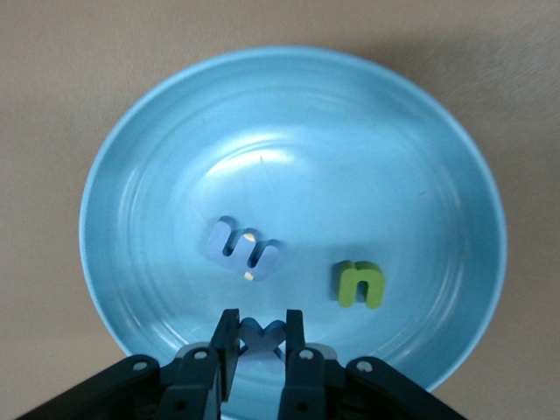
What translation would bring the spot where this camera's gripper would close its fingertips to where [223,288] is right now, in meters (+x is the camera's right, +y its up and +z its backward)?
(-0.023, 0.020, -0.027)

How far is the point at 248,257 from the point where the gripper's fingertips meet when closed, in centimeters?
4.2

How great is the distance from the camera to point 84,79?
0.164 meters

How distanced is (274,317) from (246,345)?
0.141ft

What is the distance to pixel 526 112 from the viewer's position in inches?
6.01

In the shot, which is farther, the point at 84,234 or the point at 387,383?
the point at 84,234

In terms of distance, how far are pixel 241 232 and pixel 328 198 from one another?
0.048m

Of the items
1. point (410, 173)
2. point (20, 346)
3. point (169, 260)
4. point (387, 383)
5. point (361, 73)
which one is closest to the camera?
point (387, 383)

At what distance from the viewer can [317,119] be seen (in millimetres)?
154

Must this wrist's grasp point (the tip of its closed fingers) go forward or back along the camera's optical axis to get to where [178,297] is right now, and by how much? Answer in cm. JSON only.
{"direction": "forward", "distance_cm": 2.9}

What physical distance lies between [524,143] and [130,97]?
0.189 meters

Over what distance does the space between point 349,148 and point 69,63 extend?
0.141 m

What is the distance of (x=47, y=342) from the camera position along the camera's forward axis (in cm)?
22.1

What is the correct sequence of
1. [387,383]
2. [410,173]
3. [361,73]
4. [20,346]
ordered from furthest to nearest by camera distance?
[20,346], [410,173], [361,73], [387,383]

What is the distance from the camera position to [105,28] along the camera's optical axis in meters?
0.156

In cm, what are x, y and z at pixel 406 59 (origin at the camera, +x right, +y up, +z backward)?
(5.5, 6.8, -15.0)

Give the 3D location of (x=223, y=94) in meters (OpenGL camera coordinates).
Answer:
(-0.026, 0.053, -0.149)

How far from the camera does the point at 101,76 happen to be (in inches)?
6.43

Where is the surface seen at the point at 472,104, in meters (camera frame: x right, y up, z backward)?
(0.087, 0.050, -0.154)

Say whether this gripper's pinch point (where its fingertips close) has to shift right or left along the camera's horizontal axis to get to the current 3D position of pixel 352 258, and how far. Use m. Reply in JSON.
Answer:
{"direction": "right", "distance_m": 0.047}

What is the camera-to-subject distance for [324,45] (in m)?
0.151

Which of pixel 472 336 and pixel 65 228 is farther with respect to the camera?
pixel 65 228

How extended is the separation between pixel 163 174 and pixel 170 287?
65mm

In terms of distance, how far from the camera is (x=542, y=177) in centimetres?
16.1

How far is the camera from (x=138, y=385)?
10.3 centimetres

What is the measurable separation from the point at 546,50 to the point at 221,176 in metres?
0.154

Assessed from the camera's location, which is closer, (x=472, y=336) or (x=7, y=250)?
(x=472, y=336)
